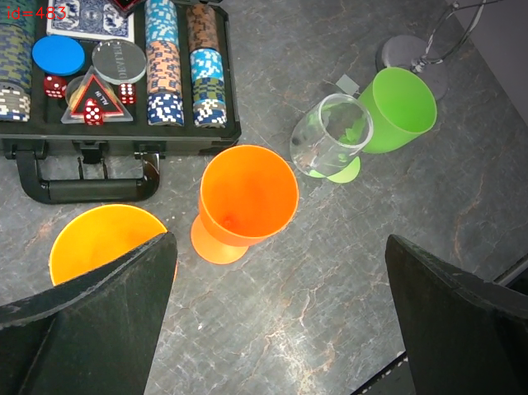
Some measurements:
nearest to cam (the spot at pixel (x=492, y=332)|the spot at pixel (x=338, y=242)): the spot at pixel (x=492, y=332)
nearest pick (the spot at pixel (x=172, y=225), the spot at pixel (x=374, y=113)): the spot at pixel (x=374, y=113)
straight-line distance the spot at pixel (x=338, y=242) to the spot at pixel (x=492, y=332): 16.7 inches
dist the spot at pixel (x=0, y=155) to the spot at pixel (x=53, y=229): 4.1 inches
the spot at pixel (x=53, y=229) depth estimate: 15.9 inches
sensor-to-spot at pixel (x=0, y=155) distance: 16.2 inches
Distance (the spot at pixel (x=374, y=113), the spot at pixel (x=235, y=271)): 9.7 inches
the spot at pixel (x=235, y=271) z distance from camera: 17.3 inches
